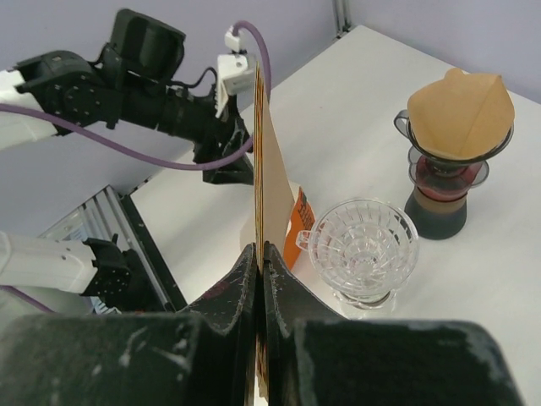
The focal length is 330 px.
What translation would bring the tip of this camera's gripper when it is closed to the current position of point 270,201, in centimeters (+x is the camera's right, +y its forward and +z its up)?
(0.4, 1.0, 2.2)

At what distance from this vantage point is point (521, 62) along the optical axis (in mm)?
567

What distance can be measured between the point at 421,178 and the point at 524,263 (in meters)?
0.20

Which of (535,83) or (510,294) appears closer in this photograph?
(510,294)

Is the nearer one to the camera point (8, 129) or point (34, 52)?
point (8, 129)

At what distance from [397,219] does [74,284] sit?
0.44 metres

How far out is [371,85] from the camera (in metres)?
0.71

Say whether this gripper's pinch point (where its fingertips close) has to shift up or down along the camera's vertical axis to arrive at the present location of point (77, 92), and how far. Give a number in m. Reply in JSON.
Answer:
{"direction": "up", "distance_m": 0.132}

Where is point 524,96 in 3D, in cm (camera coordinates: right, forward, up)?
(46.7, 60.1, 20.0)

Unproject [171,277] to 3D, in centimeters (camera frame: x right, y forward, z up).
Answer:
(-18.6, 62.0, -13.5)

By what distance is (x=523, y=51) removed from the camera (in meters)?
0.55

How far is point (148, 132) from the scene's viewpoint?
766 mm

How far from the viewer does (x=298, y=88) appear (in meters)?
0.78

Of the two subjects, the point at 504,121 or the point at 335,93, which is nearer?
the point at 504,121

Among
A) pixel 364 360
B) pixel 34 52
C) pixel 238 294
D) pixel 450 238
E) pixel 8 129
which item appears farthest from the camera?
pixel 34 52

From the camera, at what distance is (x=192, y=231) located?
0.66m

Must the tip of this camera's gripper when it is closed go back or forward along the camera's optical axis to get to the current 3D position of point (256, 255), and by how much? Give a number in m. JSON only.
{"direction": "back", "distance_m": 0.024}

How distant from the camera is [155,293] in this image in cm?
60.1

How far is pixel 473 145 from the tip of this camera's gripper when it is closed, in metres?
0.29

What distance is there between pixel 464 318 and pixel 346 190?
27.0 cm

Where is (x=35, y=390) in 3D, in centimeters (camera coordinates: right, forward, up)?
(-2.1, 2.9, -1.6)

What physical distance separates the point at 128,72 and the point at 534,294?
580 mm

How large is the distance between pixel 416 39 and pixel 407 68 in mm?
73

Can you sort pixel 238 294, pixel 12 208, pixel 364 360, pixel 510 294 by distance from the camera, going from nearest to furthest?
pixel 364 360 < pixel 238 294 < pixel 510 294 < pixel 12 208

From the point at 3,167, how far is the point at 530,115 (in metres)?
0.98

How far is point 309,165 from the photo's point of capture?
655 mm

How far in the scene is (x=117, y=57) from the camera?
34.0 centimetres
